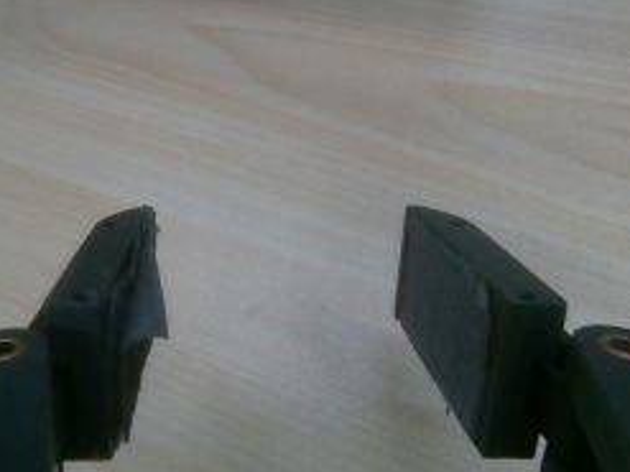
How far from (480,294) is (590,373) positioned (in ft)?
0.053

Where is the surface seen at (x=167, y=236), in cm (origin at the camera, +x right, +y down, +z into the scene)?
(-4.1, 0.0, 15.1)

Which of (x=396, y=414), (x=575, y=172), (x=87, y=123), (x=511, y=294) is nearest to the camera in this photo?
(x=511, y=294)

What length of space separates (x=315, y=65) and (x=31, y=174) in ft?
0.315

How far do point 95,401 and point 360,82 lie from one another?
12.8 cm

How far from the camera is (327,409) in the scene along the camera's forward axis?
5.09 inches

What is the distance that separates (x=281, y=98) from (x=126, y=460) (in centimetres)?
10.9

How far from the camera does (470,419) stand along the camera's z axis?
82 mm

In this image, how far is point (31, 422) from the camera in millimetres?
52

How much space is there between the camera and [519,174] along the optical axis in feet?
0.498

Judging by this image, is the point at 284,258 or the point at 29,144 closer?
the point at 284,258

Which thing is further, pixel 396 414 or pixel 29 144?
pixel 29 144

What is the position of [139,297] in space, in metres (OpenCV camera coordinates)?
(-0.027, 0.010, 0.083)

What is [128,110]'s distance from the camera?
0.564 ft

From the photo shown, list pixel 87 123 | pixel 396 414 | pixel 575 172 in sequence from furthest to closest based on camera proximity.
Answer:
pixel 87 123 > pixel 575 172 > pixel 396 414

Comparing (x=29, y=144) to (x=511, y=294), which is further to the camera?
(x=29, y=144)

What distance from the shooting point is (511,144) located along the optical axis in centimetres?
15.6

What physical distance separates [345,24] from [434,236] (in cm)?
11.2

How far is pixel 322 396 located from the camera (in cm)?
13.1

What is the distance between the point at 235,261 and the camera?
14.7 cm

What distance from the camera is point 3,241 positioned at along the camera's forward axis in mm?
154

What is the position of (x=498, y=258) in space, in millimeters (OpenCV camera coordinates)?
(26, 3, 86)

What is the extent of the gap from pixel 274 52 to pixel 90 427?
0.139 meters
